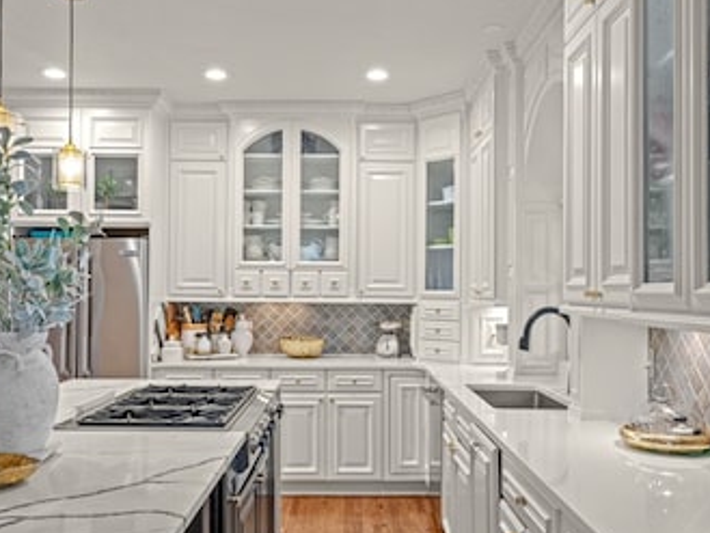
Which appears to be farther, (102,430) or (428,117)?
(428,117)

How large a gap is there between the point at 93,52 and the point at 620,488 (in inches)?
146

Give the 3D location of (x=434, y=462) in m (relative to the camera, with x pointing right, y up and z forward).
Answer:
(0.50, -1.24, 4.63)

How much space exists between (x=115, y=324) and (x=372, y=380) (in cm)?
173

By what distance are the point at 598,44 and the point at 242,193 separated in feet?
11.1

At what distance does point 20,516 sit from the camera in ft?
4.94

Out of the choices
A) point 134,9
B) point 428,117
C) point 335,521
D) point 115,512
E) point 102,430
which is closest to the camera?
point 115,512

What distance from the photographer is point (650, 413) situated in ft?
7.40

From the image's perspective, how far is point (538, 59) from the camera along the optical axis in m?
3.60

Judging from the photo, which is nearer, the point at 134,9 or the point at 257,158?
the point at 134,9

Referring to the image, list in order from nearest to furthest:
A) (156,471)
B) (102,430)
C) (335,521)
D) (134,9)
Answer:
(156,471) < (102,430) < (134,9) < (335,521)

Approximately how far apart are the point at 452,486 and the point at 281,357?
221cm

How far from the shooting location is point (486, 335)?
4.87m

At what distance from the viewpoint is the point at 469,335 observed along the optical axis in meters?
4.95

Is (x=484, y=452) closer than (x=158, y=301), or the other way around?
(x=484, y=452)

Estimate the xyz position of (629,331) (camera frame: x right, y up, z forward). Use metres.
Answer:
(1.00, -0.24, 2.70)

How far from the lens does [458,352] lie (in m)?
5.01

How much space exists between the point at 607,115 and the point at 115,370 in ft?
12.1

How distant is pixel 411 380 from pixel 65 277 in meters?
3.25

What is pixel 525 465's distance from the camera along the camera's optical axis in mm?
2039

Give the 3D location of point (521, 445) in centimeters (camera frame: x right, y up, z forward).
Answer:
(51, -55, 226)

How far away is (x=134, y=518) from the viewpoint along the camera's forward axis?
1495mm

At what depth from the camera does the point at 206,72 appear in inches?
181
